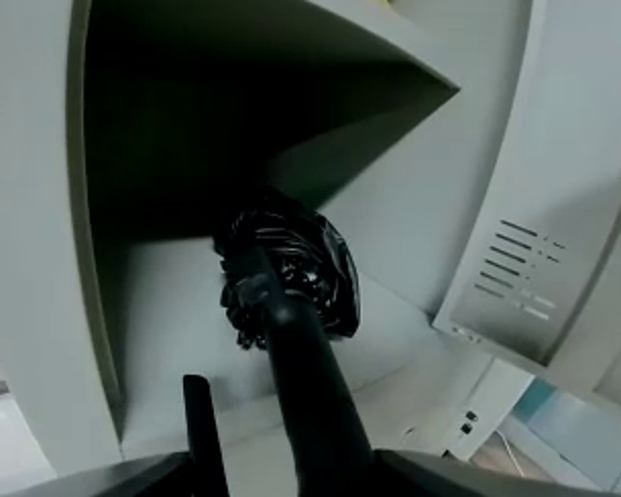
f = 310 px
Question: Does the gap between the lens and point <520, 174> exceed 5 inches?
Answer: Yes

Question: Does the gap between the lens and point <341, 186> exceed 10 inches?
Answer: Yes

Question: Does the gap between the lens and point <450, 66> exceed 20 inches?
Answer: No

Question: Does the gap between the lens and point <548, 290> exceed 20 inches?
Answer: No

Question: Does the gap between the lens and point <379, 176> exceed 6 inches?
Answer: Yes

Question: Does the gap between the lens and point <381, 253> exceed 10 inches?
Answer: Yes

